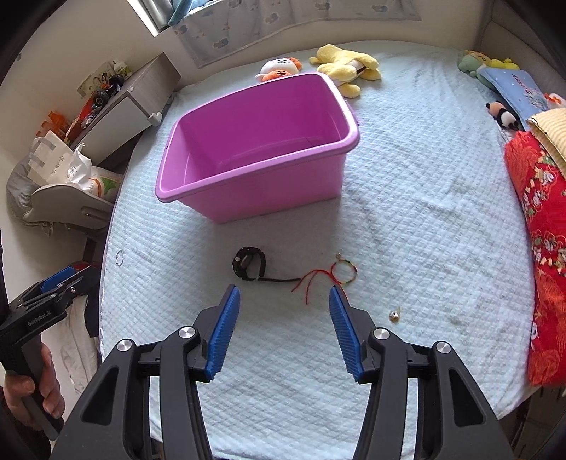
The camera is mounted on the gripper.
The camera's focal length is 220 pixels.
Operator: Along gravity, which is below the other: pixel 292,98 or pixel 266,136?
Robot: pixel 266,136
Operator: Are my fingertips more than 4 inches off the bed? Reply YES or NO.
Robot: YES
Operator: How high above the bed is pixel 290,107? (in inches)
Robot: 4.1 inches
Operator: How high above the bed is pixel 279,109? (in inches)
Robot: 4.1 inches
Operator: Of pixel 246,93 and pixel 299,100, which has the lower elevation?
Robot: pixel 299,100
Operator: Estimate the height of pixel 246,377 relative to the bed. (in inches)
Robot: 0.0 inches
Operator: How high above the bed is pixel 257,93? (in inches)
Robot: 6.3 inches
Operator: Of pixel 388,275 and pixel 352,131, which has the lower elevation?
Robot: pixel 388,275
